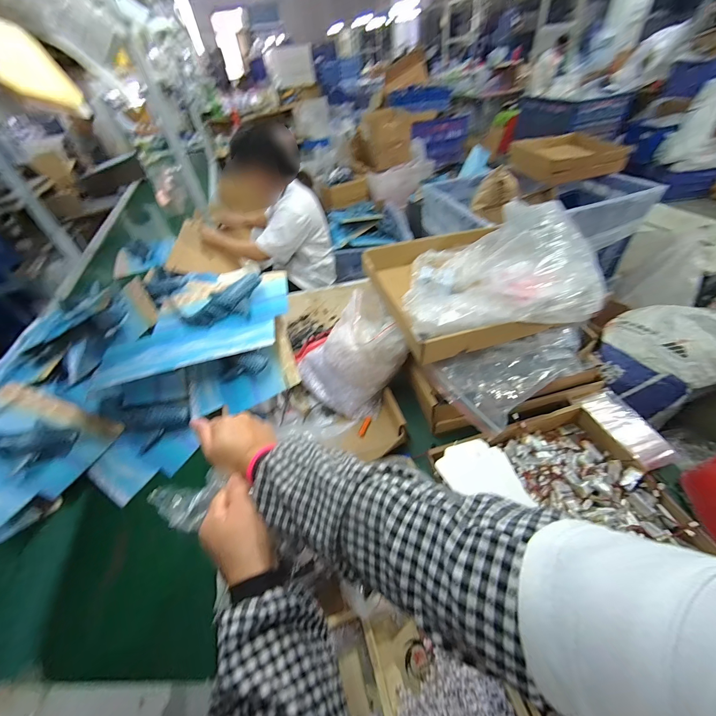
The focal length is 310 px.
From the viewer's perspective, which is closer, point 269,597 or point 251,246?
point 269,597

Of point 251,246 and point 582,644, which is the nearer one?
point 582,644

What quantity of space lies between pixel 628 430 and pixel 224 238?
4.996 feet

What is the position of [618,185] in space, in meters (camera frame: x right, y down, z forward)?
(1.253, -0.828, 1.491)

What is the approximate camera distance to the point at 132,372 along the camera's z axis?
2.369ft

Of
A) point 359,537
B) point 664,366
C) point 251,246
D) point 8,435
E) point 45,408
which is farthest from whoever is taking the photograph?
point 251,246

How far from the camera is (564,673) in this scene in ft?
0.464

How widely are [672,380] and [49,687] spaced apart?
151.6 centimetres

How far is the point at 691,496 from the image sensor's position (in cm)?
53.1

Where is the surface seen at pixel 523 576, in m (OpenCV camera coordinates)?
(0.087, 0.115, 0.163)

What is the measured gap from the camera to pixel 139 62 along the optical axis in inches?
46.89

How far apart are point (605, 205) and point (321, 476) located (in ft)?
5.064

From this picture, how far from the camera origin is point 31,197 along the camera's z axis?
1336 millimetres

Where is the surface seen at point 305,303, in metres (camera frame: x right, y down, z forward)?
(-0.196, -0.206, 1.166)

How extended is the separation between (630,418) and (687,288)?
1279 millimetres

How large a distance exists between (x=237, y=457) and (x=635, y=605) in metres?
0.343

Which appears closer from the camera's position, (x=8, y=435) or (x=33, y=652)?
(x=33, y=652)

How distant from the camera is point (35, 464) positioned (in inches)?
26.62

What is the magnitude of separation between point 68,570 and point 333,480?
66.1cm

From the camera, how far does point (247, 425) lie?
0.387 m

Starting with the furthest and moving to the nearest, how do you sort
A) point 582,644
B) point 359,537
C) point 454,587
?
point 359,537 → point 454,587 → point 582,644

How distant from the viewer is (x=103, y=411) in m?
0.817

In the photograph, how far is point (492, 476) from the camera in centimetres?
49.3
